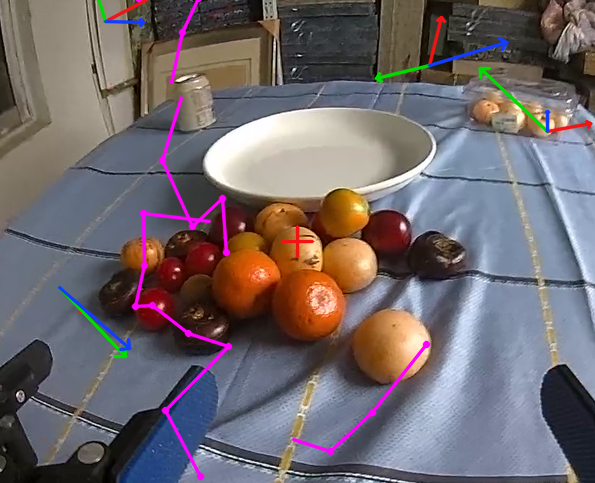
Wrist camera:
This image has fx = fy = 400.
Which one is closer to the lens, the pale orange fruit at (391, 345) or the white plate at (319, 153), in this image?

the pale orange fruit

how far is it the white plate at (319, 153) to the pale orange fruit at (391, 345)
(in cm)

31.3 centimetres

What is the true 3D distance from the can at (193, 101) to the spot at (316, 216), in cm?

39.9 centimetres

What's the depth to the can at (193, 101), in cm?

59.9 centimetres

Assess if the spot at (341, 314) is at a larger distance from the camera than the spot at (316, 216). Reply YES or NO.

NO

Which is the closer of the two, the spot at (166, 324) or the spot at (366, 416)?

the spot at (366, 416)

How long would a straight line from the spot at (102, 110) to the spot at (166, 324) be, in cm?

157.3 centimetres

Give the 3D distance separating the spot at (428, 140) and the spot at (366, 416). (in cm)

31.4 centimetres

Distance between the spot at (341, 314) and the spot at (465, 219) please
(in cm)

17.4 centimetres

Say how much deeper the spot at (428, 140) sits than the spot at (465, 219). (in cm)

6.8 centimetres

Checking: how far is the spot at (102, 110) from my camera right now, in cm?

150.1 centimetres

